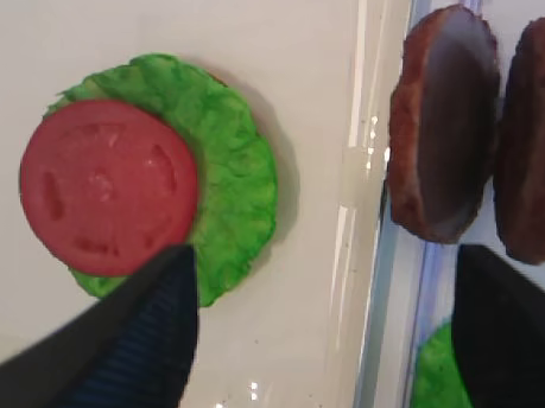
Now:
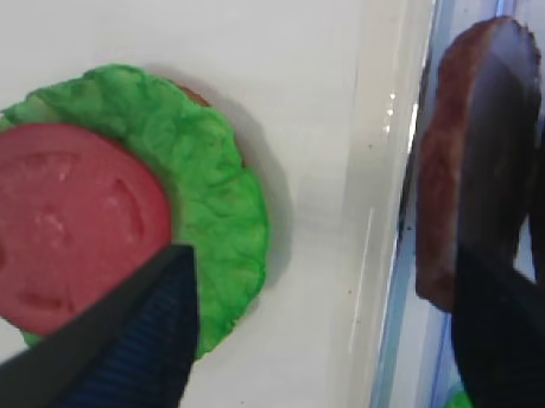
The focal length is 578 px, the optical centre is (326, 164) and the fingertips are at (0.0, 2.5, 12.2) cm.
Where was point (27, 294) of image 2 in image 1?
[80, 240]
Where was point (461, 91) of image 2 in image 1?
[419, 56]
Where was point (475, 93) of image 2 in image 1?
[430, 57]
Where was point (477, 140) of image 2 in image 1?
[434, 94]
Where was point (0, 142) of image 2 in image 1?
[61, 116]
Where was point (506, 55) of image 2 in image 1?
[460, 34]
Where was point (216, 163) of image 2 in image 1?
[235, 131]
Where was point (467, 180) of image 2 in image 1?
[425, 124]
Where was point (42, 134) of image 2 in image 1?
[95, 109]
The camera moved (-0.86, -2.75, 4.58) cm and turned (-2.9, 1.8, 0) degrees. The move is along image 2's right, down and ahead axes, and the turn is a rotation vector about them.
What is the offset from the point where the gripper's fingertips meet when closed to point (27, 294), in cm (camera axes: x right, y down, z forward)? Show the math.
In image 1: (80, 240)
Lens distortion: small
Corrected for the turn = (80, 240) rotated by (2.9, -1.8, 0) degrees = (60, 211)
Shift in y = 211 - 294 = -83 px
Pixels from centre = 211 - 164 = 47 px
Depth = (focal length * move down - pixels from centre * move ahead) / shift = (578 * (-2.75) - 47 * 4.58) / (-83) = (-1589.5 - 215.26) / (-83) = -1804.76 / (-83) = 21.7 cm
Right of the camera = (x - centre x) * depth / focal length = (27 - 326) * 21.7 / 578 = -11.2 cm
Down from the camera = (y - centre y) * depth / focal length = (294 - 164) * 21.7 / 578 = 4.9 cm
Offset = (right, down, depth) - fingertips = (-11.2, 4.9, 21.7) - (0.0, 2.5, 12.2) = (-11.2, 2.4, 9.5) cm
If I closed now, would that point be between the fingertips? no
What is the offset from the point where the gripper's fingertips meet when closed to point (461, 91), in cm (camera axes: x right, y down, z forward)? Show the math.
In image 1: (419, 56)
Lens distortion: small
Corrected for the turn = (419, 56) rotated by (2.9, -1.8, 0) degrees = (401, 26)
Shift in y = 26 - 91 = -65 px
Pixels from centre = 26 - 164 = -138 px
Depth = (focal length * move down - pixels from centre * move ahead) / shift = (578 * (-2.75) - (-138) * 4.58) / (-65) = (-1589.5 - (-632.04)) / (-65) = -957.46 / (-65) = 14.7 cm
Right of the camera = (x - centre x) * depth / focal length = (461 - 326) * 14.7 / 578 = 3.4 cm
Down from the camera = (y - centre y) * depth / focal length = (91 - 164) * 14.7 / 578 = -1.9 cm
Offset = (right, down, depth) - fingertips = (3.4, -1.9, 14.7) - (0.0, 2.5, 12.2) = (3.4, -4.4, 2.5) cm
If I closed now, would that point be between the fingertips? no
